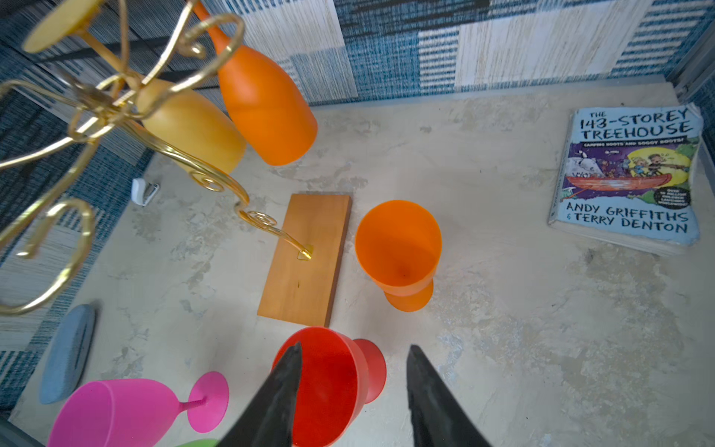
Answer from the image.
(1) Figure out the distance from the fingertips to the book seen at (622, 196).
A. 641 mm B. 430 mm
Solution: B.
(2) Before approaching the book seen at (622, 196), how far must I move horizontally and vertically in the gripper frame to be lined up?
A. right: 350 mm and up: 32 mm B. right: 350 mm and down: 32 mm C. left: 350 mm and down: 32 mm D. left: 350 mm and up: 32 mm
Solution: B.
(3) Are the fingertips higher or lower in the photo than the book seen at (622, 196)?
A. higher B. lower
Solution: B.
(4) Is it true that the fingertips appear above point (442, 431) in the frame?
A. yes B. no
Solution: A.
